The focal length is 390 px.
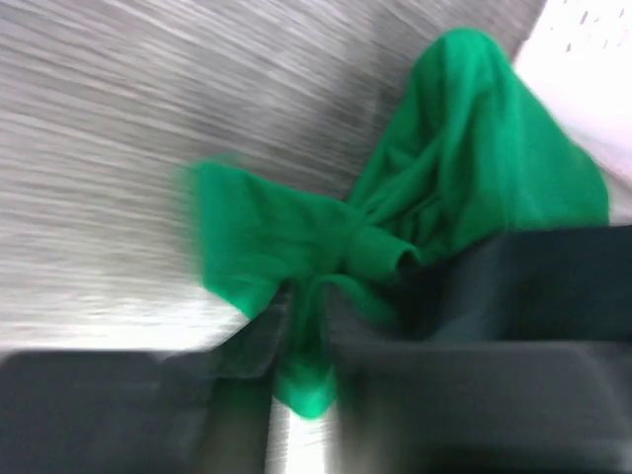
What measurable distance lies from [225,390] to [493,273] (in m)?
0.12

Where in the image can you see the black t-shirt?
[553,286]

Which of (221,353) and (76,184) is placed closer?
(221,353)

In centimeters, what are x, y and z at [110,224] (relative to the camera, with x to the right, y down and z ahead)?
(-6.8, -0.5, 12.7)

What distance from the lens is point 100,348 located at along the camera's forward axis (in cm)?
14.1

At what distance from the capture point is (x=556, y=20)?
191 mm

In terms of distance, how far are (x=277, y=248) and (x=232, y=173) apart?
3.5 cm

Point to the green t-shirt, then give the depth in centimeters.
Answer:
(444,178), 15.4 centimeters

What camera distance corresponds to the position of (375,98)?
15.8cm

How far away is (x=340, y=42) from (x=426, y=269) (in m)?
0.09

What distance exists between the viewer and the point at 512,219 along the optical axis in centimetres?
15.0

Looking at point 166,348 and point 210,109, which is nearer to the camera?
point 210,109

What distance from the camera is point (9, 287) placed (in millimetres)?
119

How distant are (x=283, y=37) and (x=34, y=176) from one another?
0.09 m

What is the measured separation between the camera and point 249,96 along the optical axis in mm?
133

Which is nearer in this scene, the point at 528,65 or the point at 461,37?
the point at 461,37

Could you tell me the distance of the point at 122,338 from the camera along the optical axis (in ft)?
0.47

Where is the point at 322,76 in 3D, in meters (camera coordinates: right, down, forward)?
(0.002, -0.060, 0.143)

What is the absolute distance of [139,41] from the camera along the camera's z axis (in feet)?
0.36
